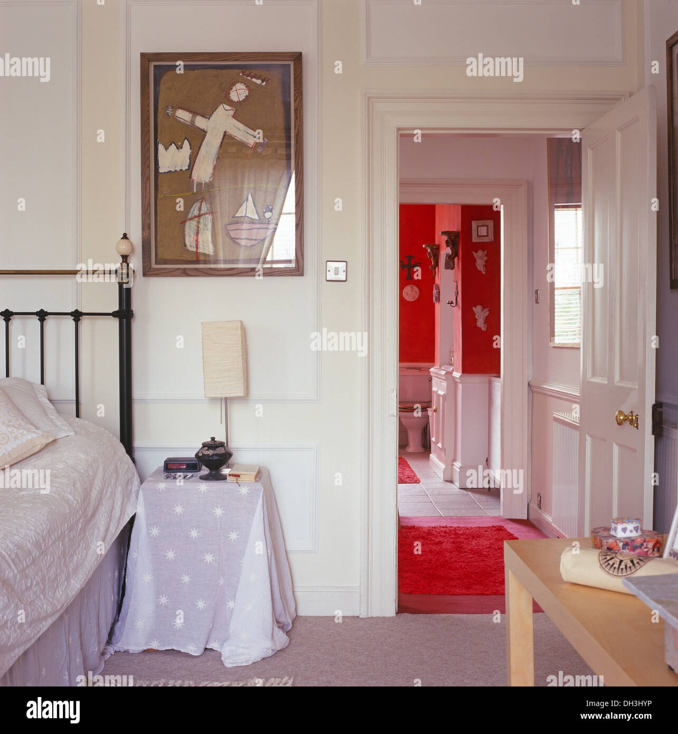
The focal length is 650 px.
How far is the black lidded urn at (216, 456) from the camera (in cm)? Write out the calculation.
Endpoints: (213, 436), (213, 480)
True span ≈ 17.5 cm
Span in pixels = 480 - 436 = 44 px
Distance = focal length × true span / span in pixels = 650 × 17.5 / 44 = 258.5 cm
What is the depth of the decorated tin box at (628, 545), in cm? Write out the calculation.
Endpoints: (590, 537), (663, 544)
True span ≈ 15.2 cm
Span in pixels = √((663 - 590)² + (544 - 537)²) = 73 px
Distance = focal length × true span / span in pixels = 650 × 15.2 / 73 = 135.3 cm
